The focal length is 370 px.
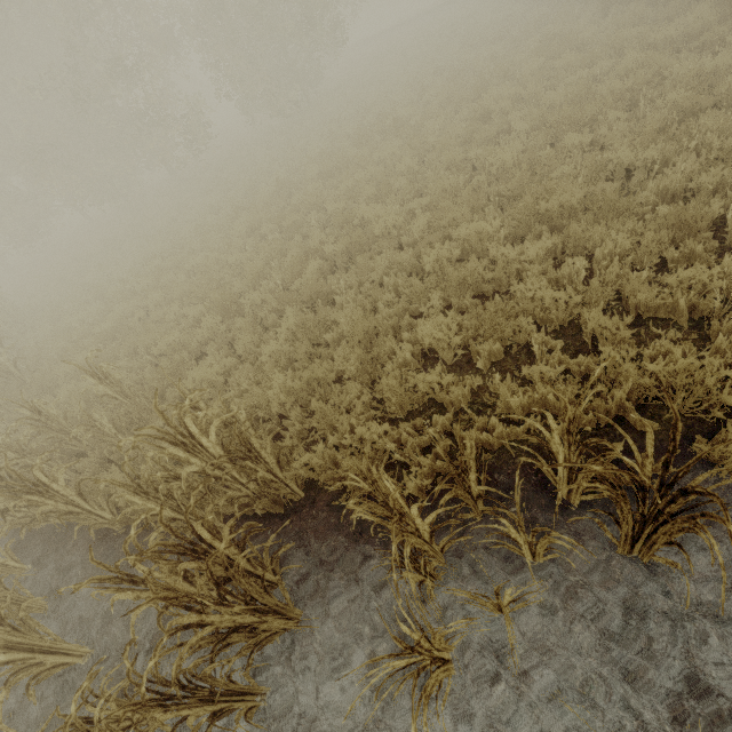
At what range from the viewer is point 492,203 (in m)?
7.12

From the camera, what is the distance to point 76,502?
483cm

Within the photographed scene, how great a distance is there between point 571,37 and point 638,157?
948 centimetres

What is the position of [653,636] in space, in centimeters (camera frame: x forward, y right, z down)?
(269, 212, 199)

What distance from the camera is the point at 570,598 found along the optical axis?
9.81 ft

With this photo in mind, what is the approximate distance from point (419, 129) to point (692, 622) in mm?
13388

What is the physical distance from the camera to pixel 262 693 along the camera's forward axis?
3.33m

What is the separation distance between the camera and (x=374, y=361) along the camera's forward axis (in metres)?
5.21

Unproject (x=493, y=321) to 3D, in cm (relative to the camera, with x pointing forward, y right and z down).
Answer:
(474, 165, -57)

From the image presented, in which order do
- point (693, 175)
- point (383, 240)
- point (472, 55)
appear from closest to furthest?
point (693, 175) → point (383, 240) → point (472, 55)

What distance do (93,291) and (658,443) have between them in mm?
15876

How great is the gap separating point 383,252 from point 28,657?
25.0ft

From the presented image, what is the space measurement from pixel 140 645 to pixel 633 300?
6858mm

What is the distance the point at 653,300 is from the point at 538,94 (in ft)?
27.8

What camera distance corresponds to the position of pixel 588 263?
5.31 meters

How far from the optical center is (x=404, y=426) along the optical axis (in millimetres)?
4289

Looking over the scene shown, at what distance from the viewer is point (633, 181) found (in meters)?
6.11

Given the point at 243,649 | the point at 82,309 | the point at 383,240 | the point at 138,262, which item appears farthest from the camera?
the point at 138,262

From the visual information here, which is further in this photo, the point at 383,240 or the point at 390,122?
the point at 390,122

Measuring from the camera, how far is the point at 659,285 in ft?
15.2

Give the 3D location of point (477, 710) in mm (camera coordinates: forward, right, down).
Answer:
(2789, 850, 2628)

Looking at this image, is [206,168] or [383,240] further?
[206,168]

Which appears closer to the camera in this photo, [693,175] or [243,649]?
[243,649]
